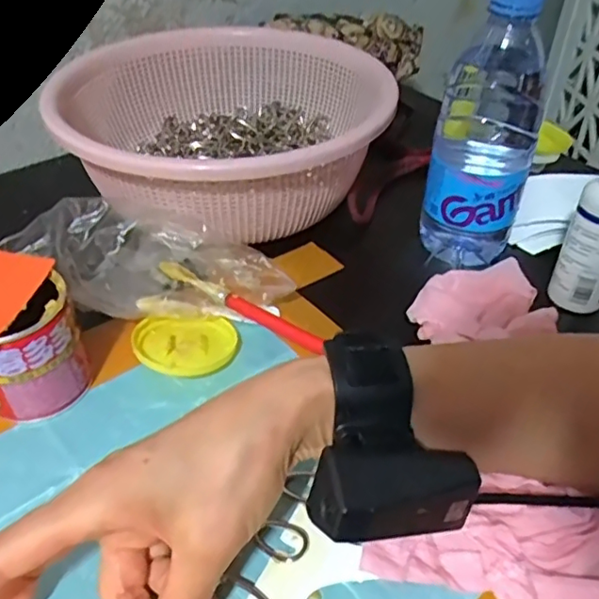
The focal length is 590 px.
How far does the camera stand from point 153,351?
380 mm

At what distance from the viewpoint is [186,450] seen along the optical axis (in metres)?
0.234

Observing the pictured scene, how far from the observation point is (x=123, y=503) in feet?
0.745

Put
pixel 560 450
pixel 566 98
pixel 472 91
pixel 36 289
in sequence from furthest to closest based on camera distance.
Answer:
pixel 566 98
pixel 472 91
pixel 36 289
pixel 560 450

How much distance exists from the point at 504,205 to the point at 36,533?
1.192ft

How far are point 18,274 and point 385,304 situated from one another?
1.076 feet

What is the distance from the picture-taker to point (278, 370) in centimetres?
26.1

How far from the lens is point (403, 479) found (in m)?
0.239

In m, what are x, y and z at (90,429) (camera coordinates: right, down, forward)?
(-0.123, 0.077, 0.346)

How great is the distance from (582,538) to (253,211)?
289 mm

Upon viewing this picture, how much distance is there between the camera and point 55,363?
33.3 centimetres

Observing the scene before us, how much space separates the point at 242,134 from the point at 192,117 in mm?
72

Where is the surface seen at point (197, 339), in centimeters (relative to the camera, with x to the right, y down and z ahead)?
(-6.9, 2.7, 39.6)

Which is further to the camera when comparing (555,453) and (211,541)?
(555,453)

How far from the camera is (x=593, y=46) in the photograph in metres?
0.814

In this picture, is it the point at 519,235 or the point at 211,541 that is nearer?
the point at 211,541

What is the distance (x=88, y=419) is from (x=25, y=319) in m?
0.074

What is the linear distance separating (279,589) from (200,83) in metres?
0.499

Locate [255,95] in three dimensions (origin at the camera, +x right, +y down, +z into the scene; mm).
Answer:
(-46, -214, 615)

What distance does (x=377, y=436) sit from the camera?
9.94 inches

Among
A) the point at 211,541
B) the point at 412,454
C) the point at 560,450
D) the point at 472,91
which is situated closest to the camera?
the point at 211,541

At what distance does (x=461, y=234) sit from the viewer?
17.95 inches
